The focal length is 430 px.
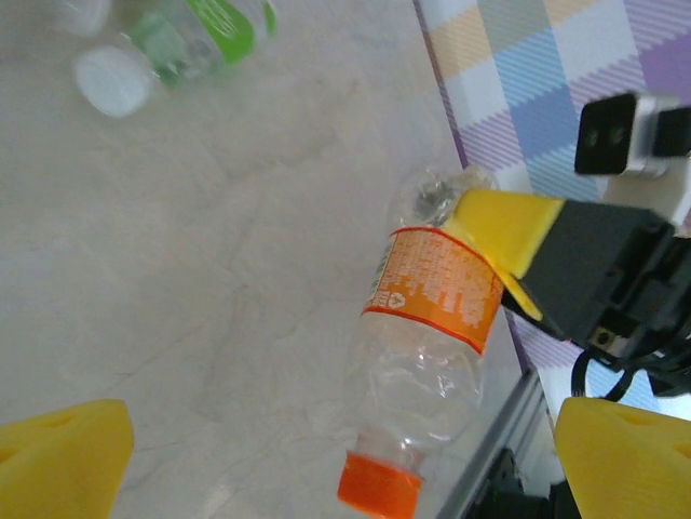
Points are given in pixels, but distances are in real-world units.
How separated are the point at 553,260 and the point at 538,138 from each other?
1.911 ft

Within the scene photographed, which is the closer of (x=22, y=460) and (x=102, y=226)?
(x=22, y=460)

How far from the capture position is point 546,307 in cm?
16.8

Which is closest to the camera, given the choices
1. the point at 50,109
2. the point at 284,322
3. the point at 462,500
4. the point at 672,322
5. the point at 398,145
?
the point at 672,322

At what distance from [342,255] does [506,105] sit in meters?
0.46

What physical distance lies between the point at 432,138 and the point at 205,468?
51.0 cm

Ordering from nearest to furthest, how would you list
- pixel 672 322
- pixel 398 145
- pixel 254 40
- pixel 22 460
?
pixel 22 460
pixel 672 322
pixel 254 40
pixel 398 145

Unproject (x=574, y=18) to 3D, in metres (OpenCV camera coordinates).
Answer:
(0.338, -0.347, 0.602)

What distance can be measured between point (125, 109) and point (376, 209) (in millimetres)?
277

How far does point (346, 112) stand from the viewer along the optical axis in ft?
1.47

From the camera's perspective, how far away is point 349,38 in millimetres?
485

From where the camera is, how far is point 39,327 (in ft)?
0.66

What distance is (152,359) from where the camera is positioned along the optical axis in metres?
0.24

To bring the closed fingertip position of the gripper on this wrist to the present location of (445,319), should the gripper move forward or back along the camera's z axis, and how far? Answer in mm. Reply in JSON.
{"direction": "forward", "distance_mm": 77}

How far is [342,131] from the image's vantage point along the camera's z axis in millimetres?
435

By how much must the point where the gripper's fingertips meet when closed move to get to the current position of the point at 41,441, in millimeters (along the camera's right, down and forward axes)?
(-50, -5, -23)

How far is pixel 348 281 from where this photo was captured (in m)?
0.39

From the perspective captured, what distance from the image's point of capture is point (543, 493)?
25.79 inches

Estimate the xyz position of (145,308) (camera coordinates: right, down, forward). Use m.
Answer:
(-0.112, 0.028, 0.244)

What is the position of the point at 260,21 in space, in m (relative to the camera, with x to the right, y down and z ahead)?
(-0.053, -0.163, 0.286)

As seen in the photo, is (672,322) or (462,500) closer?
(672,322)

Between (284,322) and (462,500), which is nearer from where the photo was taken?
(284,322)

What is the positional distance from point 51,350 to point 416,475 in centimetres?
17.9

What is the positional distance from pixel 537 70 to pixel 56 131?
656 millimetres

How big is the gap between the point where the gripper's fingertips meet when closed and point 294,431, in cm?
23.4

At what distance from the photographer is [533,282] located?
0.542 feet

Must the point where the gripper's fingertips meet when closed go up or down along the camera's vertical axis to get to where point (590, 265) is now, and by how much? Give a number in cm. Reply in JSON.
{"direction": "up", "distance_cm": 3.3}
